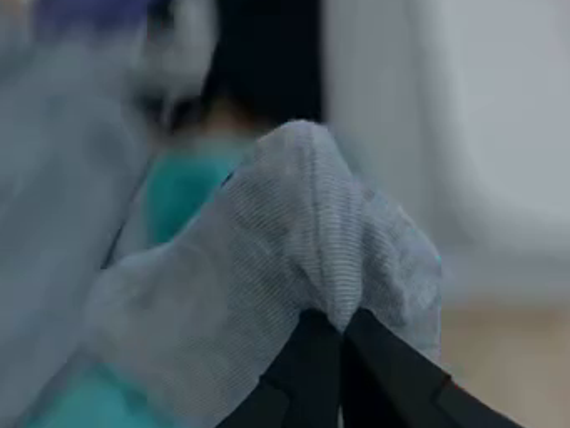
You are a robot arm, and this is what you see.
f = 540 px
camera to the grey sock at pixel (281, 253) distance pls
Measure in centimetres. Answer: The grey sock at pixel (281, 253) sits about 11.4 cm away.
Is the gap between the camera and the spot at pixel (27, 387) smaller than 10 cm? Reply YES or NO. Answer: NO
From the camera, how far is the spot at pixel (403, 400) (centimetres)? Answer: 6.7 cm, roughly.
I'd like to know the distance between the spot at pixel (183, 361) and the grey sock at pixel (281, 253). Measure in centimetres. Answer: They're about 4.6 cm apart.
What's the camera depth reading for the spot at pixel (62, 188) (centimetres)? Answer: The depth is 32.7 cm.
